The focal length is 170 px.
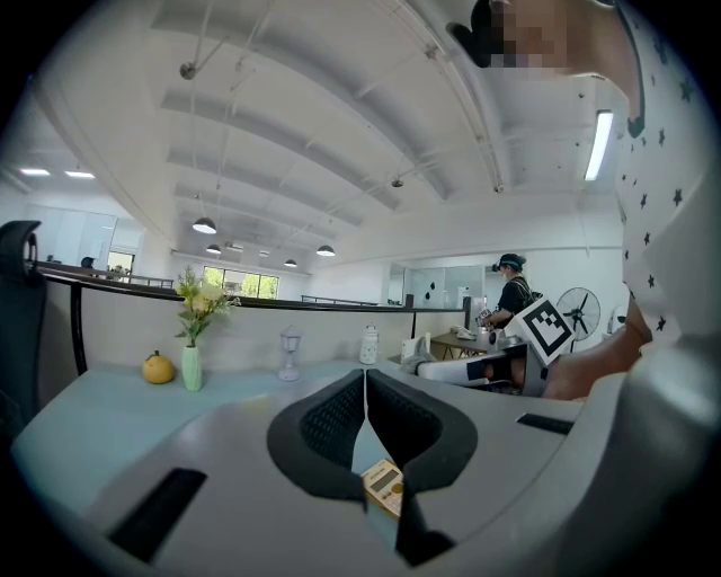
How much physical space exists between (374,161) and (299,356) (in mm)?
3534

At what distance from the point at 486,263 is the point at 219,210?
7.402 meters

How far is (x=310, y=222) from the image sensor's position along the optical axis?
16.351 ft

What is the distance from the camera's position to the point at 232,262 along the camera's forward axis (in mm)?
4741

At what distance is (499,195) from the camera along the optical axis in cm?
265.4

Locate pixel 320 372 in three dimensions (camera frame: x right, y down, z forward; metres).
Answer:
(-0.161, 0.341, 0.616)

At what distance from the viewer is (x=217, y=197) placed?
326.2cm

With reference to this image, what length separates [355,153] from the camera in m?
2.706

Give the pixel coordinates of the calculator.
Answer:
[386,485]

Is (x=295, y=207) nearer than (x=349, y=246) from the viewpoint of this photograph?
Yes

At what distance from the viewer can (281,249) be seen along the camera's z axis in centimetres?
535.1

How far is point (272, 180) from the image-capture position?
332.5 cm

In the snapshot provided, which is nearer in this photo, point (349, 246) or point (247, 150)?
point (247, 150)

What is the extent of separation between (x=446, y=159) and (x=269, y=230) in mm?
5294

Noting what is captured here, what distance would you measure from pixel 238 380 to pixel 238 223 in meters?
5.899

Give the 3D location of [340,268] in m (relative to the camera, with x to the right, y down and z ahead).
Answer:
(-0.703, -0.591, 5.721)

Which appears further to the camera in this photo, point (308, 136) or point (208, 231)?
point (208, 231)

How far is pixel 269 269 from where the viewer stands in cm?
500.5
